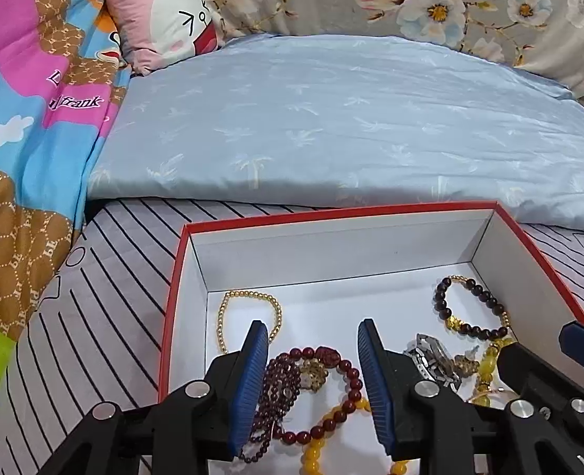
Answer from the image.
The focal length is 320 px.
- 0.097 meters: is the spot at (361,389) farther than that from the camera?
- Yes.
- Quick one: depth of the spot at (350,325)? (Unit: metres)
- 0.211 meters.
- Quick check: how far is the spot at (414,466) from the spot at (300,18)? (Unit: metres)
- 1.065 meters.
